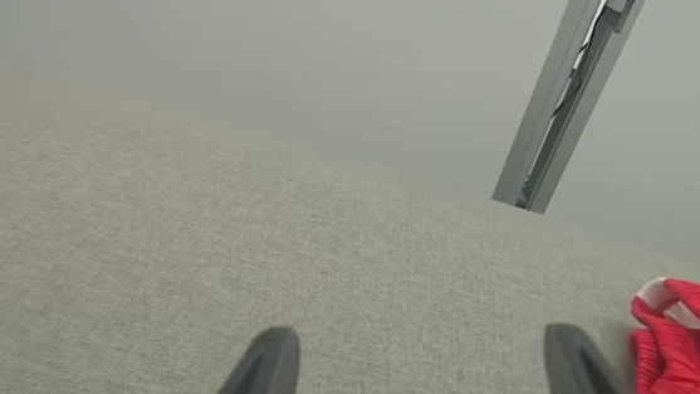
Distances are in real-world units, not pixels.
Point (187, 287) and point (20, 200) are 3.9 inches apart.
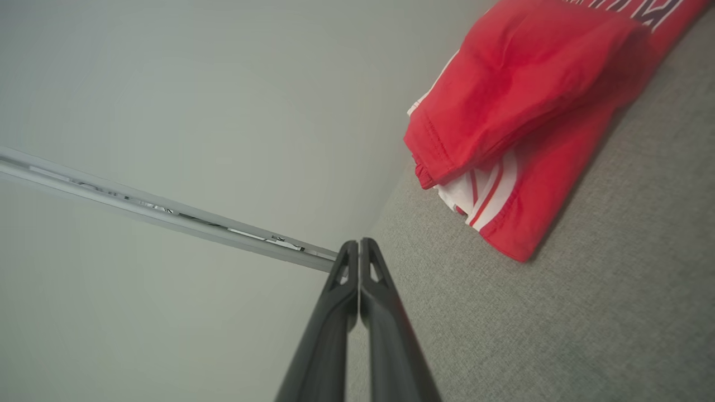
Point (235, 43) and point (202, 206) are 15.0 inches apart.
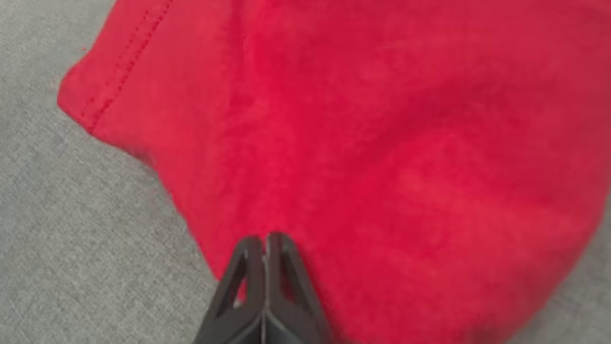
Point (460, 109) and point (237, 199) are 2.2 inches apart.
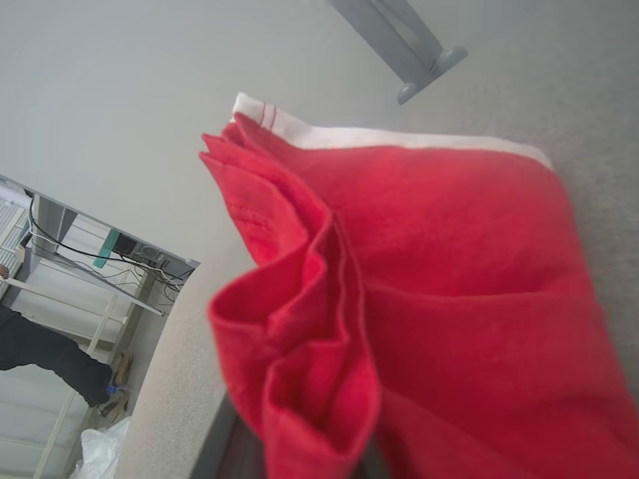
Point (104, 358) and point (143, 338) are 16.5 inches apart.
